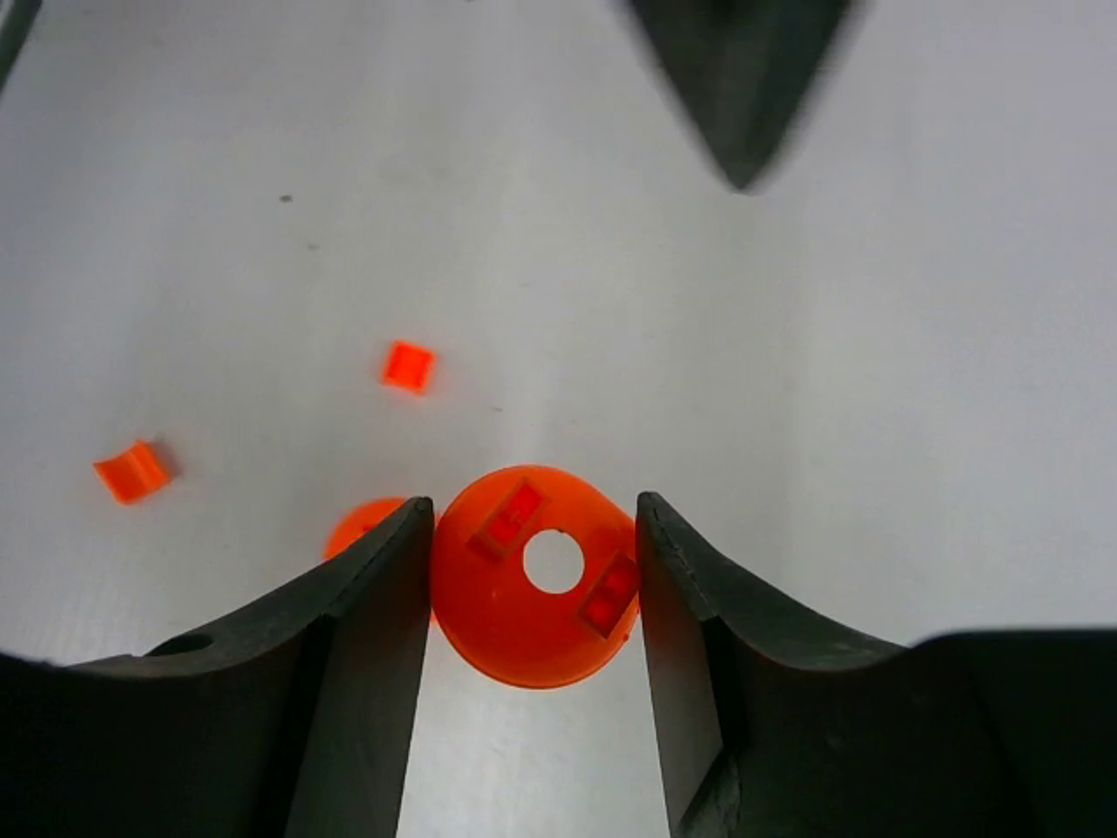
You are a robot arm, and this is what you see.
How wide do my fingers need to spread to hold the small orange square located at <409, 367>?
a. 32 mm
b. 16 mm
b. 16 mm
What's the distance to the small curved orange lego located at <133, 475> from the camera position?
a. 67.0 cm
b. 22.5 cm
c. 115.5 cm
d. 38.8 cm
b. 22.5 cm
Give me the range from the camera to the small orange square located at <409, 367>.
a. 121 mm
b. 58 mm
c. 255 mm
c. 255 mm
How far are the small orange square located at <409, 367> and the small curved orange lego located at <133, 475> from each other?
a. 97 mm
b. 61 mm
a. 97 mm
